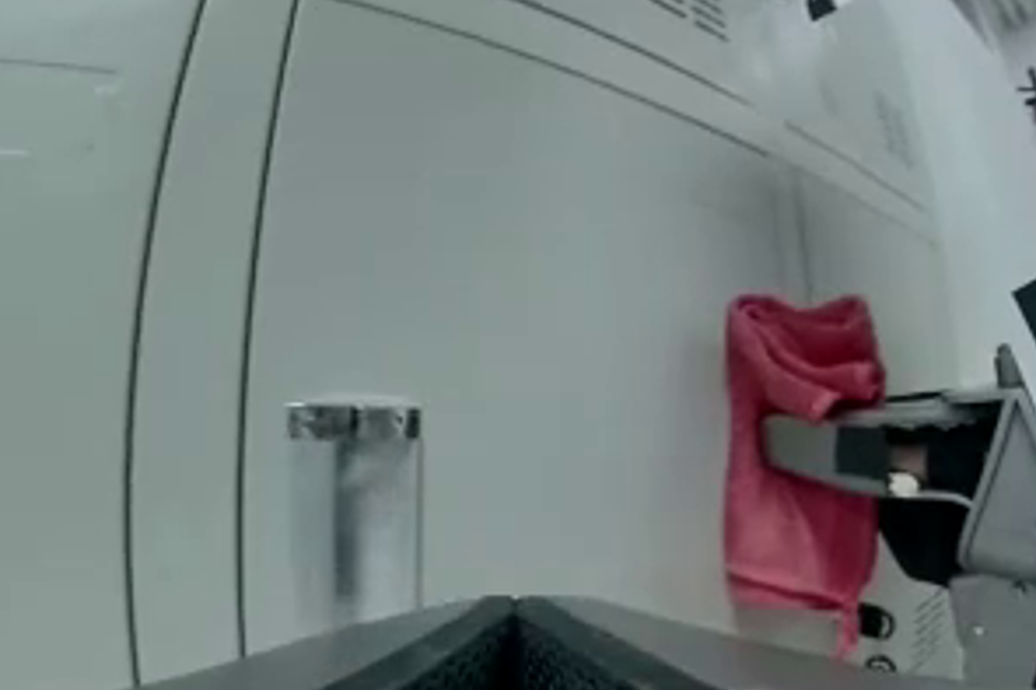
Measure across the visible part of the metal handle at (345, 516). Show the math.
Actual span ≈ 3.8 cm
Edges: (295, 516), (418, 516)
Apparent span = 418 - 295 = 123 px
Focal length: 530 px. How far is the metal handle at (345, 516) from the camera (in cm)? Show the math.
Depth = focal length × actual span / apparent span = 530 × 3.8 / 123 = 16.4 cm
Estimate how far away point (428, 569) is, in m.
0.163
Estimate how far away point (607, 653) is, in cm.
8.3
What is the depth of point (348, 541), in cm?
15.3
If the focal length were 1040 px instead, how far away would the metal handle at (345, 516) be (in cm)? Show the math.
Depth = focal length × actual span / apparent span = 1040 × 3.8 / 123 = 32.1 cm
